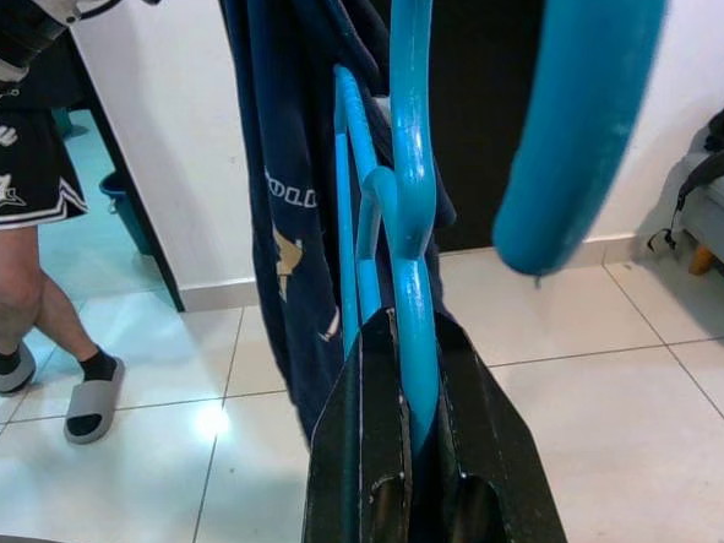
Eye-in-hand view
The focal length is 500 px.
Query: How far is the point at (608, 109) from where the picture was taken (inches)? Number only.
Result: 2.3
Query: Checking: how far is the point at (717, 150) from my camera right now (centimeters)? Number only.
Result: 114.9
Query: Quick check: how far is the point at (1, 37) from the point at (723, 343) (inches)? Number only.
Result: 54.4
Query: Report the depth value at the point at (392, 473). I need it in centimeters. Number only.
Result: 6.1
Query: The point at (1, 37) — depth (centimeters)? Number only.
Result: 28.3
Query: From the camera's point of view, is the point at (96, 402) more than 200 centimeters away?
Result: no
